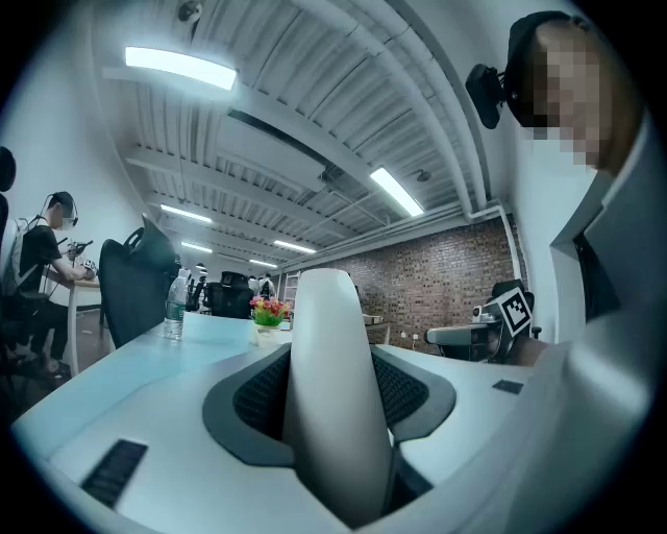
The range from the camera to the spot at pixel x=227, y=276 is 1373 millimeters.
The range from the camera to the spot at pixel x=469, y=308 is 2287 millimeters.
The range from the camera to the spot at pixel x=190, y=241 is 3874 millimeters.
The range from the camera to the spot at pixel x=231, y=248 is 4729 millimeters.
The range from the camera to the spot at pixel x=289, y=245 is 4296 millimeters.
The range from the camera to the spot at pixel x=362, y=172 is 2039 millimeters.
